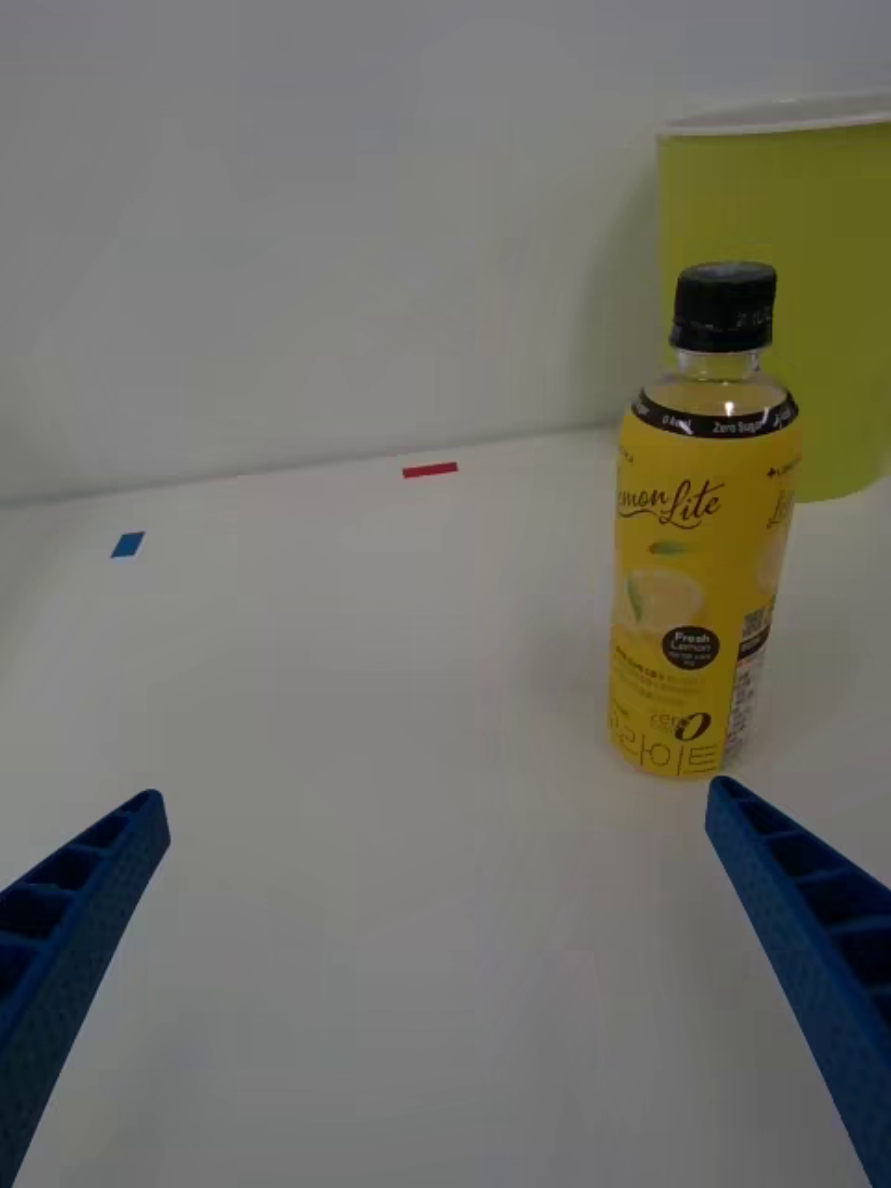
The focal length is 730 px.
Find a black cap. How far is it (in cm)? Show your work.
Pixel: (734, 303)
Edge pixels: (674, 307), (771, 307)
Span in the image = 771 - 674 = 97 px
Actual span ≈ 2.9 cm
Depth = focal length · actual span / span in the image = 730 · 2.9 / 97 = 21.8 cm
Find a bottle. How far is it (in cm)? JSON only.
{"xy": [706, 476], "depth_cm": 23.8}
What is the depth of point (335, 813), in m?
0.33
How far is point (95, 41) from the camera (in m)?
0.47
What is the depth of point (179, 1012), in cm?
26.2
